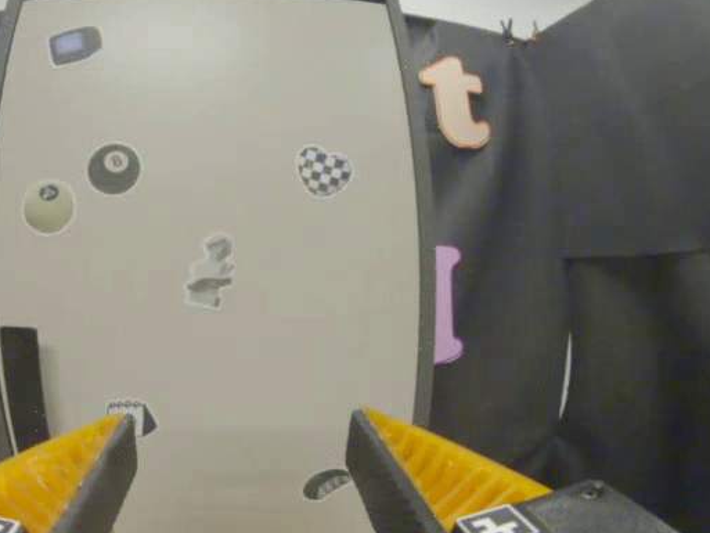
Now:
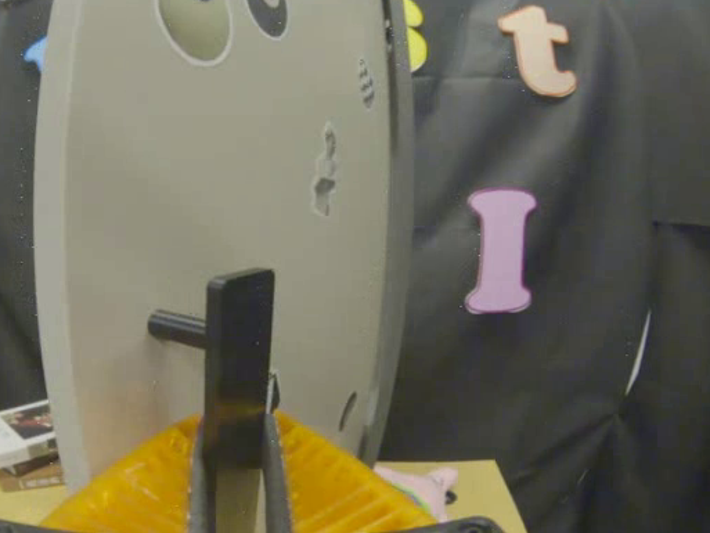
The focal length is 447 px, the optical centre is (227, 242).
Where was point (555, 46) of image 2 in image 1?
[471, 97]
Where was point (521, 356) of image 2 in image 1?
[454, 403]
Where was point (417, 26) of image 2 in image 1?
hidden
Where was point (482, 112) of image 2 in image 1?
hidden
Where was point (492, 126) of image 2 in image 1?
hidden
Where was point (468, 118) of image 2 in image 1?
hidden
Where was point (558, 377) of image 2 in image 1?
[489, 415]
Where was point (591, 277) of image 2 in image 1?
[510, 318]
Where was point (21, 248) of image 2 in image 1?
out of view
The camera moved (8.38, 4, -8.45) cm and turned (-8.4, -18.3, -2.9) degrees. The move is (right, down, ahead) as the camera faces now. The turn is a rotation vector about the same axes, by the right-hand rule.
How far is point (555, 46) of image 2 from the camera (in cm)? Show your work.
Same point in image 1: (471, 97)
Lens distortion: too large to triangulate
Estimated depth ≈ 66.6 cm
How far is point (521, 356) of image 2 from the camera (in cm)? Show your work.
Same point in image 1: (454, 403)
Lens distortion: too large to triangulate
Estimated depth ≈ 77.4 cm
